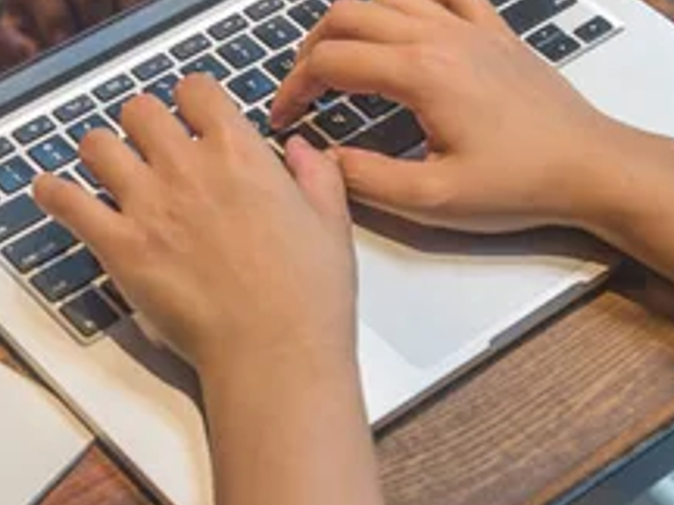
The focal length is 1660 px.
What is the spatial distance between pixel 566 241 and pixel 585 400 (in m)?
0.08

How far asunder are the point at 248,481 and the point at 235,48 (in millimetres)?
261

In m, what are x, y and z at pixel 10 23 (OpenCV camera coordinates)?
(-0.16, -0.11, 0.79)

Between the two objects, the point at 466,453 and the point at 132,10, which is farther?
the point at 132,10

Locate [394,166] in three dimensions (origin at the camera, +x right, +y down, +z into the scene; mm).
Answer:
(26, -39, 754)

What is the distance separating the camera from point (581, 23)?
864mm

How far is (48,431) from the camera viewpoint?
69cm

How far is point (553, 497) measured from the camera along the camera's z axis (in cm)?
69

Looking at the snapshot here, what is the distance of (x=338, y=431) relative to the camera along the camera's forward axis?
0.67 metres

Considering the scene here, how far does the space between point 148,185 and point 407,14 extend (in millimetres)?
163

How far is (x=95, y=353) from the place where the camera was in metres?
0.71

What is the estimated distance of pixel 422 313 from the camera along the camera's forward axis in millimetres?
740

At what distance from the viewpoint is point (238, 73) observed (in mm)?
816

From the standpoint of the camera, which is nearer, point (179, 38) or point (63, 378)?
point (63, 378)

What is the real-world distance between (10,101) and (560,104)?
0.86 feet

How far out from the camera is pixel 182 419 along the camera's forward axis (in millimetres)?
696

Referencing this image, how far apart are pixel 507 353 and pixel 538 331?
0.8 inches

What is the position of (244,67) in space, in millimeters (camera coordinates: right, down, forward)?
(-46, -92, 819)

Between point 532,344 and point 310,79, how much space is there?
16 cm

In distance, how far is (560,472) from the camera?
0.70m
